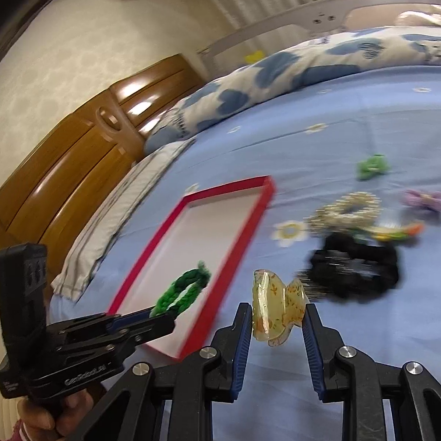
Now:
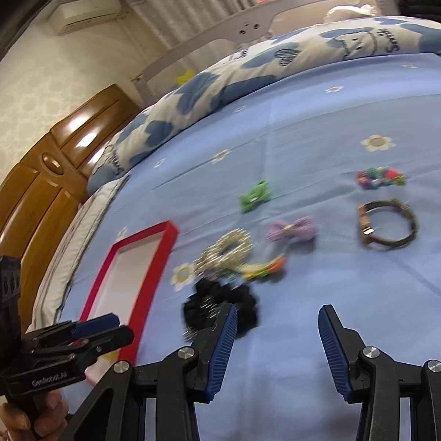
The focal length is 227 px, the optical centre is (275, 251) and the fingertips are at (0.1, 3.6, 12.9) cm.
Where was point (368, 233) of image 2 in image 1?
out of view
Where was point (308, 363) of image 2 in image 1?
out of view
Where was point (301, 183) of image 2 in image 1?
[416, 164]
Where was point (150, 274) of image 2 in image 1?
[248, 226]
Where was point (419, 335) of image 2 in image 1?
out of view
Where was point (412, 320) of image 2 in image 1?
out of view
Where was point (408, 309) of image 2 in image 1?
out of view
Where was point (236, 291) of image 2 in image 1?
[379, 247]
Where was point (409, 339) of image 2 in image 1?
out of view
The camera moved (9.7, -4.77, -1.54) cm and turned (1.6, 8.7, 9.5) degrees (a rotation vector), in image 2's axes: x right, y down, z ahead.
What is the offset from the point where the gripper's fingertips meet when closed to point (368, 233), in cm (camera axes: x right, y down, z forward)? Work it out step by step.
In image 1: out of view, so can't triangulate
Depth by eye ≈ 19.7 cm
Right of the camera ≈ 8.6 cm
Down from the camera ≈ -1.6 cm
Offset = (right, down, depth) - fingertips = (8.6, -1.6, 19.7) - (0.1, 3.6, 12.9) = (8.5, -5.2, 6.8) cm
Would the fingertips close on that exact spot? no
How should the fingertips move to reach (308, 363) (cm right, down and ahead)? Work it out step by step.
In image 1: out of view, so can't triangulate
Depth by eye ≈ 16.0 cm
Right of the camera ≈ 2.6 cm
Down from the camera ≈ 8.7 cm
Offset = (right, down, depth) - fingertips = (2.6, 8.7, 16.0) - (0.1, 3.6, 12.9) = (2.5, 5.1, 3.1) cm
Would the fingertips close on that exact spot? no
